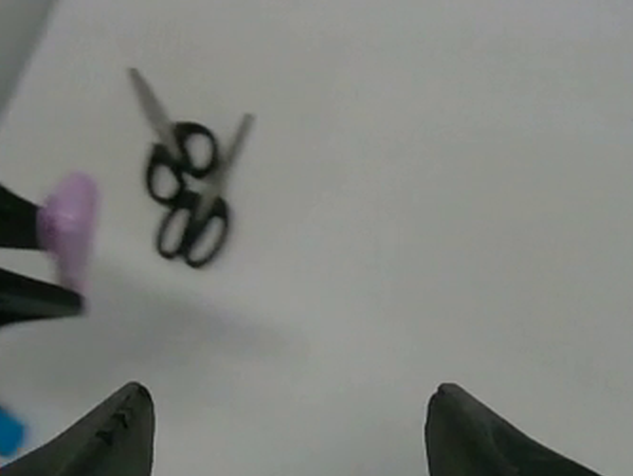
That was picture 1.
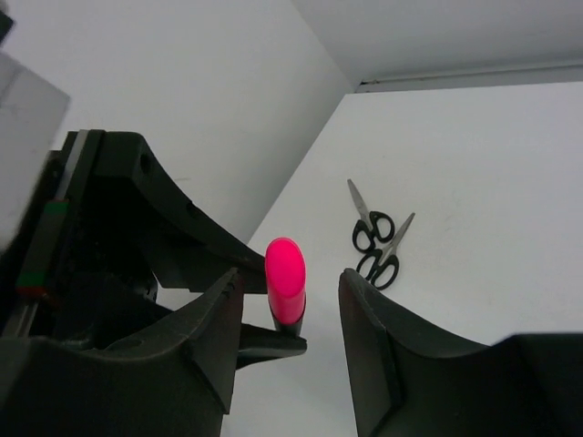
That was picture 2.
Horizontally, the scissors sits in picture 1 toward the left.
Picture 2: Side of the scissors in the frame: right.
